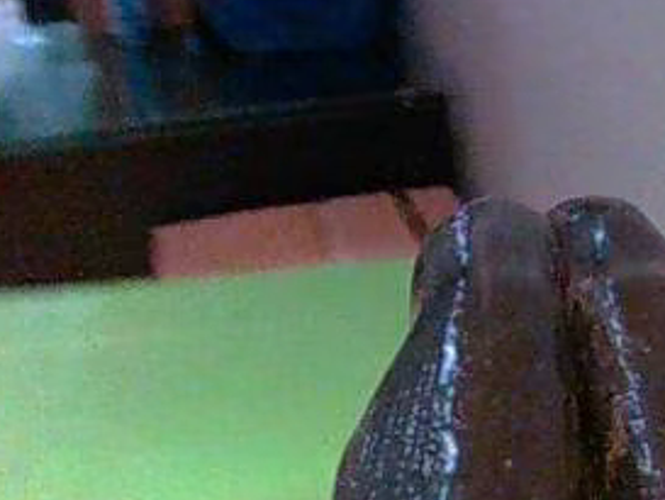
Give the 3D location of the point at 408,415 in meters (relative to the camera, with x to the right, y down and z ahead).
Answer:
(0.005, 0.011, 0.066)

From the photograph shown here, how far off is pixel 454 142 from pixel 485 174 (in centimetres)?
8.5

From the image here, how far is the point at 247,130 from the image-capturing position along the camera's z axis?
94.4cm

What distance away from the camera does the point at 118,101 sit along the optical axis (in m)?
1.002

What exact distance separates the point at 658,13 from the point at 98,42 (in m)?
0.800

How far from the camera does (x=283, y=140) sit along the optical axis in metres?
0.953

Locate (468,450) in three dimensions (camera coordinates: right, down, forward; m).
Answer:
(0.009, 0.012, 0.062)

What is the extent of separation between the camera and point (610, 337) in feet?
0.227

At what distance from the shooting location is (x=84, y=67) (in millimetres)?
1115

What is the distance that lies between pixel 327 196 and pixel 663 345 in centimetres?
91.9

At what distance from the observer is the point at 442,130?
97.1 centimetres

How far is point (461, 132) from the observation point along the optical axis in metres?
0.959

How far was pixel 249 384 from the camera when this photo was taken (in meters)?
0.572

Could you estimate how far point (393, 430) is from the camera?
0.066 metres

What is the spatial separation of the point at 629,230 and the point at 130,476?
1.523 feet

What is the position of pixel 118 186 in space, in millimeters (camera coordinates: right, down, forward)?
(-197, -60, 955)
